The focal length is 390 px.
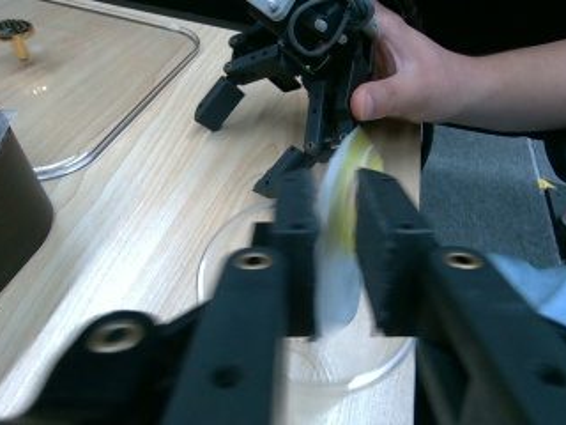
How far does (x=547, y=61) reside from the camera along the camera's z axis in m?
0.27

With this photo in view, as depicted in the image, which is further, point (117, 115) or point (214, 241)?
point (117, 115)

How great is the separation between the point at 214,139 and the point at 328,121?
10.5 cm

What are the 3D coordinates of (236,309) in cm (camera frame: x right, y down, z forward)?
(-0.8, 1.6, 6.5)

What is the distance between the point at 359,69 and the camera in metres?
0.24

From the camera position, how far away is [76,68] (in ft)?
1.18

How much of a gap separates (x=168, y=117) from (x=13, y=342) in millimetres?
193

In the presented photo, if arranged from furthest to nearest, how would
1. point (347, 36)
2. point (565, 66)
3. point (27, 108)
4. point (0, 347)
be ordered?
point (27, 108) → point (565, 66) → point (347, 36) → point (0, 347)

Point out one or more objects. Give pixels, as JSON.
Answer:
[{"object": "clear round dish", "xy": [225, 257]}, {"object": "thin pale packet", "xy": [342, 231]}]

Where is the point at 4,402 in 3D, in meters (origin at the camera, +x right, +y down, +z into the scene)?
(-0.123, 0.084, 0.177)

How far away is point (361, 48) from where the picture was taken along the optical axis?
0.771 feet

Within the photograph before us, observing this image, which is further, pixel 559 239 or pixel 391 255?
pixel 559 239

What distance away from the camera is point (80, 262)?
22.6 centimetres

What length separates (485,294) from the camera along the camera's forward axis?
65 millimetres

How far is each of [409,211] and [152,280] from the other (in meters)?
0.17

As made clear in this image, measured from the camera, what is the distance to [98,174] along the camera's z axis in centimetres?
27.3

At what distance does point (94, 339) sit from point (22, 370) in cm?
16.2

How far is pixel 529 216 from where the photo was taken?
105.4cm
